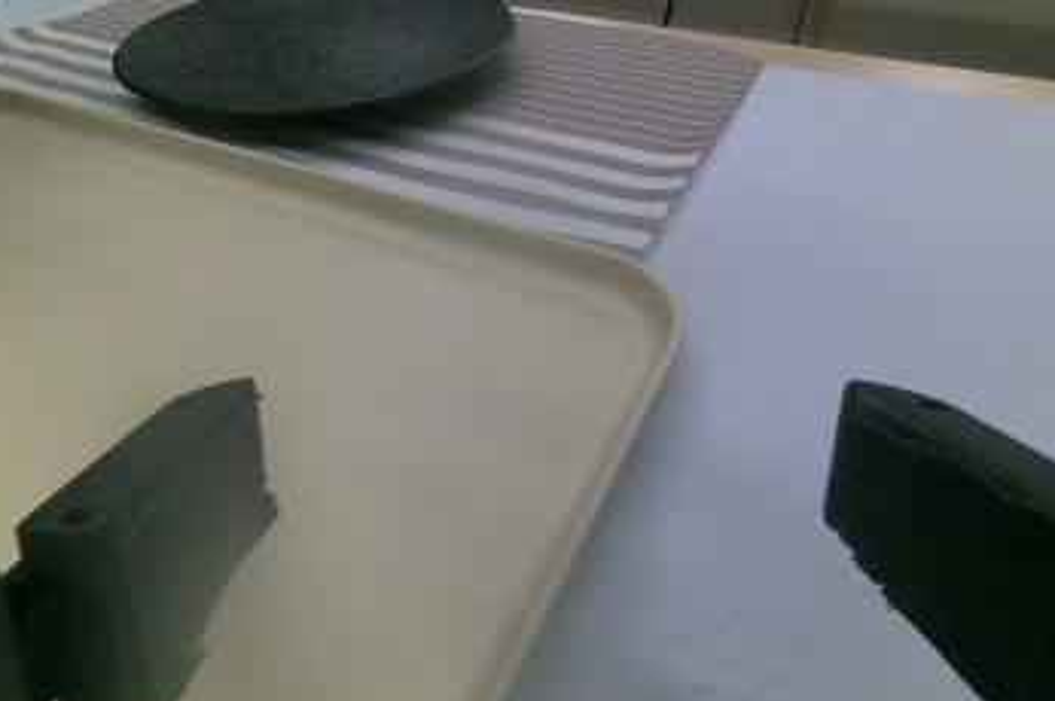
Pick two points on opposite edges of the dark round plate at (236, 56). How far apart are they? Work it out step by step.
Physical size ≈ 19.3 cm
Opposite edges: (114, 57), (495, 57)
Size in the image = 495 − 114 = 381 px
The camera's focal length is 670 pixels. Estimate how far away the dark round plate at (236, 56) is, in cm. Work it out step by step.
Distance from the camera = focal length × physical size ÷ size in the image = 670 × 19.3 ÷ 381 = 33.9 cm
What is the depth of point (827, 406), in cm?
18.7
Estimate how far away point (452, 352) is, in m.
0.198
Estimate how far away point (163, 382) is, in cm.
19.2
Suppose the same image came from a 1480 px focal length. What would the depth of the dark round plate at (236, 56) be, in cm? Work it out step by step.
Distance from the camera = focal length × physical size ÷ size in the image = 1480 × 19.3 ÷ 381 = 75.0 cm
